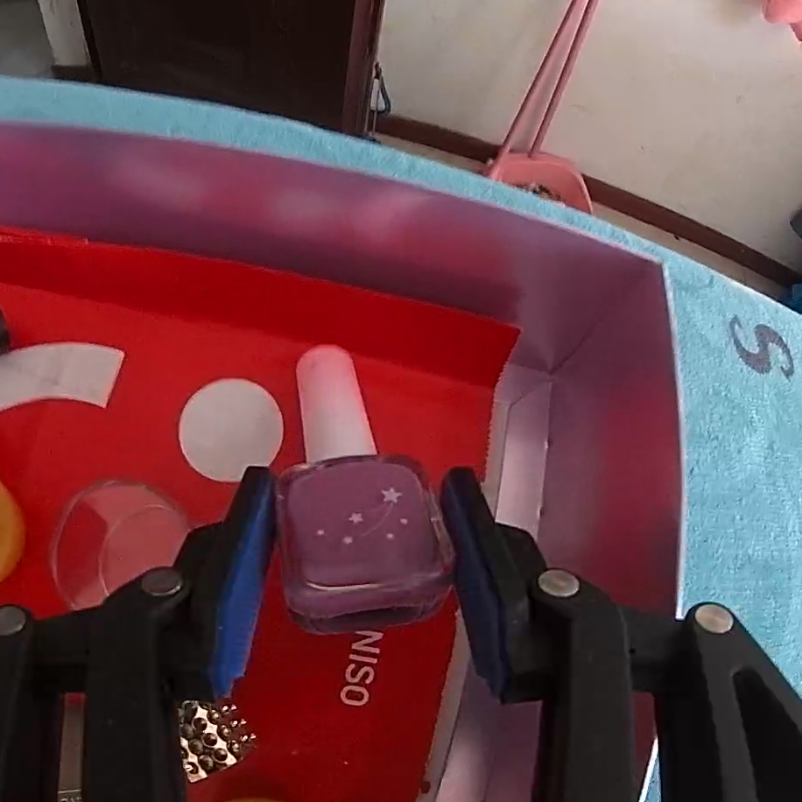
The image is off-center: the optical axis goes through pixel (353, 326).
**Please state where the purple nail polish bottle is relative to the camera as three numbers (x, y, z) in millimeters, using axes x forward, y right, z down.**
[99, 1, 37]

